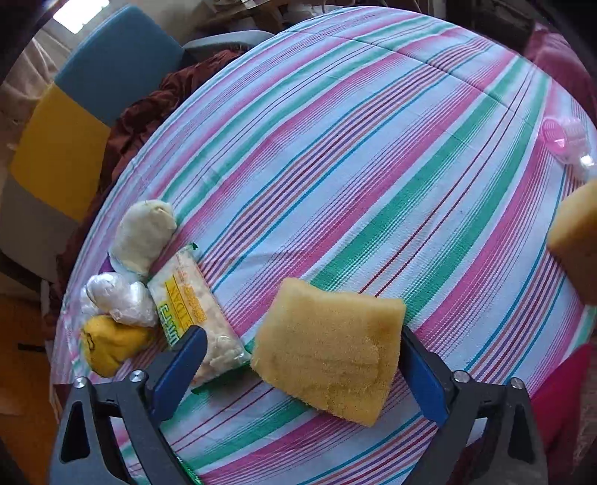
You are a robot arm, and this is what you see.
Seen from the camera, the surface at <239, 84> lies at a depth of 0.22 metres.
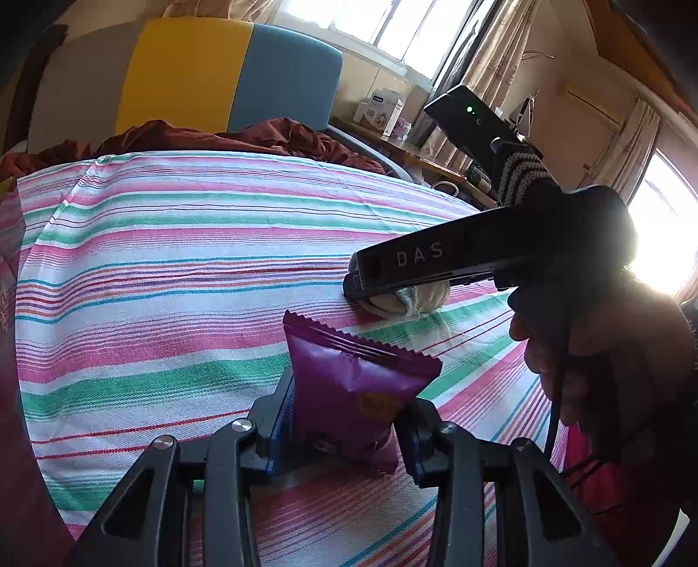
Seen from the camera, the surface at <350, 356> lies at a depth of 0.08 metres.
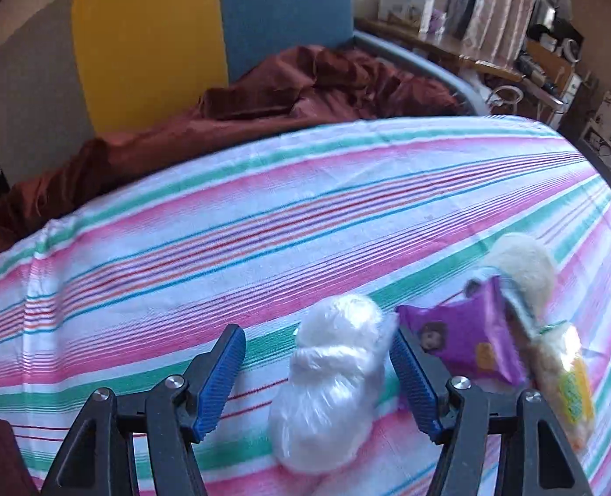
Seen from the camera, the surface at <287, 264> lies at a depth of 0.16 metres.
